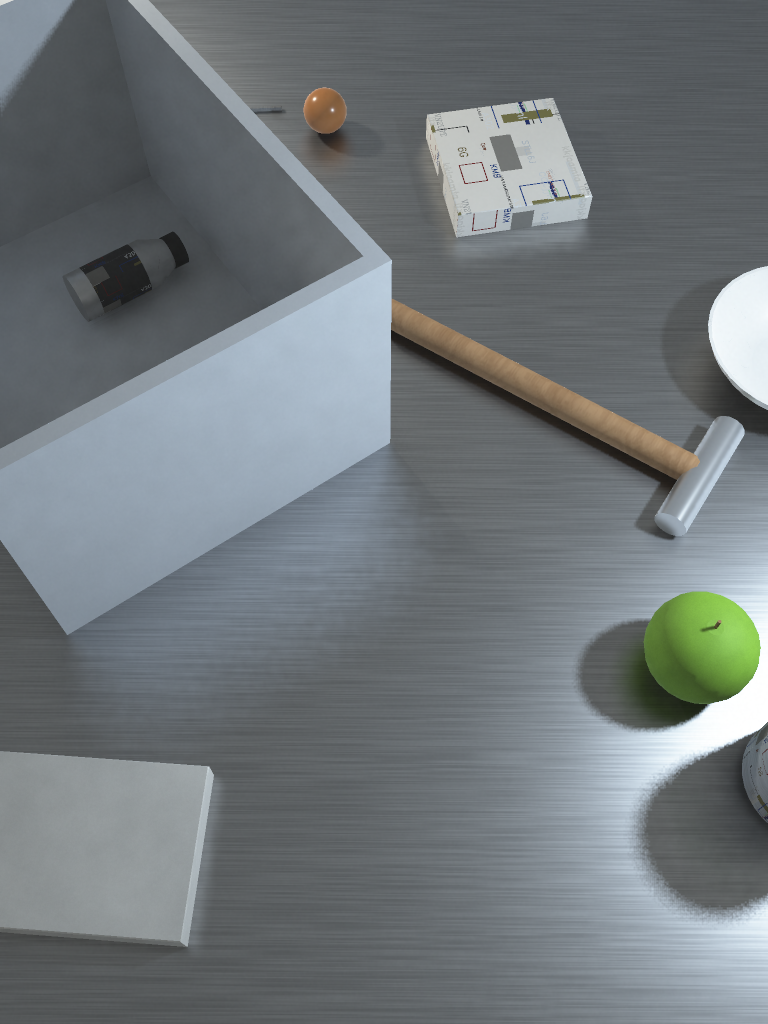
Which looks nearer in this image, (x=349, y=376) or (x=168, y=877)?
(x=168, y=877)

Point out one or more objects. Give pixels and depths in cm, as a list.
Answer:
- hammer (589, 417): 85.4 cm
- bottle (124, 274): 90.4 cm

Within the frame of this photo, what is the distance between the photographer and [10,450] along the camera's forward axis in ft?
1.99

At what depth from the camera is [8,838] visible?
689 millimetres

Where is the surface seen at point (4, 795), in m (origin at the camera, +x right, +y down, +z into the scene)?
(-0.257, 0.192, 0.703)

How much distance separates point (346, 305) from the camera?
684 mm

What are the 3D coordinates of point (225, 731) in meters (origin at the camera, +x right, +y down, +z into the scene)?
(-0.115, 0.159, 0.749)

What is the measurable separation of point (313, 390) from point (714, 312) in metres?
0.37

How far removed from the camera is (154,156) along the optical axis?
38.18 inches

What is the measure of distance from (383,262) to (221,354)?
4.88 inches

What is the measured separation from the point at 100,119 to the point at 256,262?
0.699 feet

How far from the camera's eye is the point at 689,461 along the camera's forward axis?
830 millimetres

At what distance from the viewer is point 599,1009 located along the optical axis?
2.170 ft

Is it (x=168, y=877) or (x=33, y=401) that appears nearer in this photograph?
(x=168, y=877)

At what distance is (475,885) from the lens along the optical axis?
0.70 m

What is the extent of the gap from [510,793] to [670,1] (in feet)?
2.96

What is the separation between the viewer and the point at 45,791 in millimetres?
704

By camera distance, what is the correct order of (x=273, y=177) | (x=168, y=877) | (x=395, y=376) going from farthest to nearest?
(x=395, y=376) > (x=273, y=177) > (x=168, y=877)
